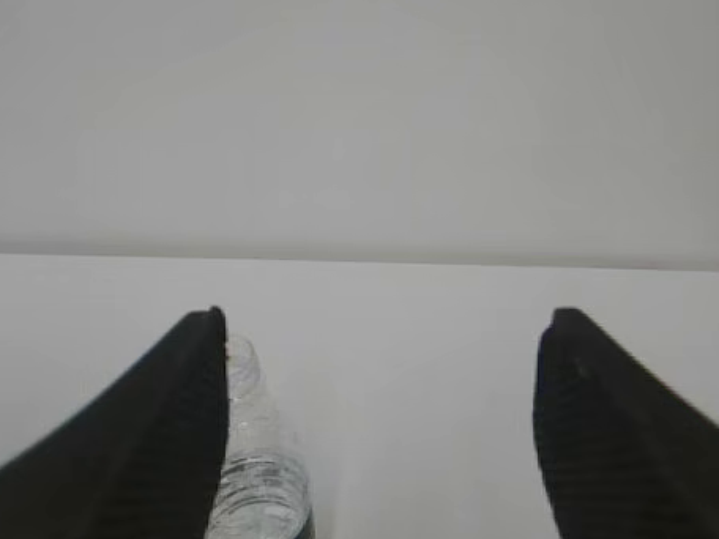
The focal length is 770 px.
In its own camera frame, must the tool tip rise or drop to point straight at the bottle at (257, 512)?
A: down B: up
A

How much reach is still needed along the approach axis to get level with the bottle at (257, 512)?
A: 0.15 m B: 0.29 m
A

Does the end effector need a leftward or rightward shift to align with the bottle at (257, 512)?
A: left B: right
A

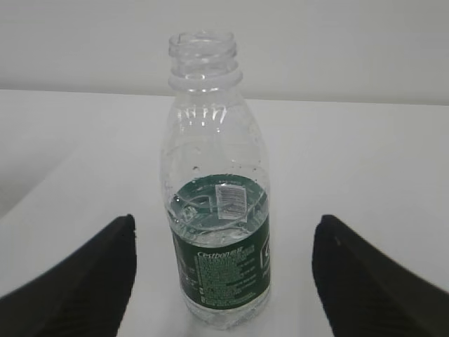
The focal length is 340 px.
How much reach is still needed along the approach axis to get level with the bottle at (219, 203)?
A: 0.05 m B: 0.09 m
A

